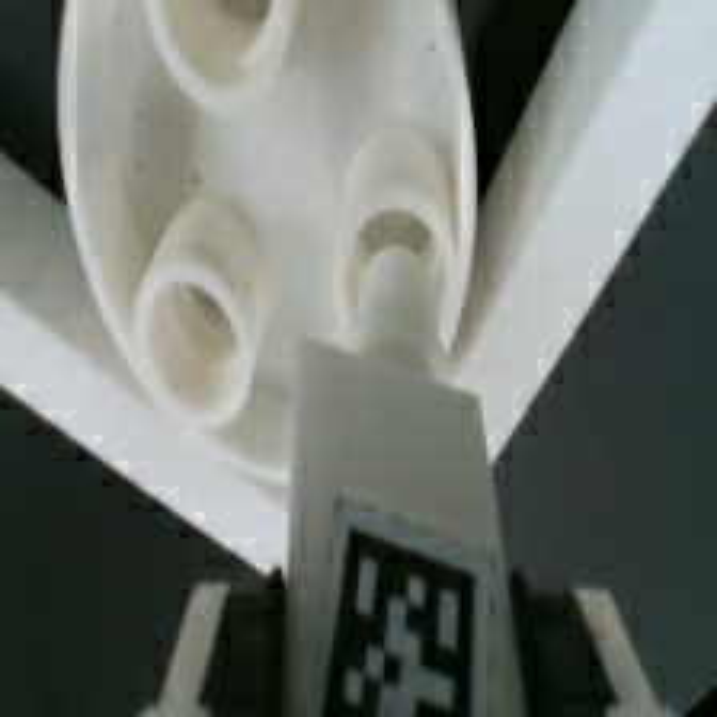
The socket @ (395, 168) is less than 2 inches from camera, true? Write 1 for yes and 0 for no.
0
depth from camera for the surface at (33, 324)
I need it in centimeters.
14.6
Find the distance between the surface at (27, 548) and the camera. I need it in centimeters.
22.5
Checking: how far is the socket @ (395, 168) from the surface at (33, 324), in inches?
4.2
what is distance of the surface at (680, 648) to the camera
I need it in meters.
0.227
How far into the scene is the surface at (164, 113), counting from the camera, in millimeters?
145
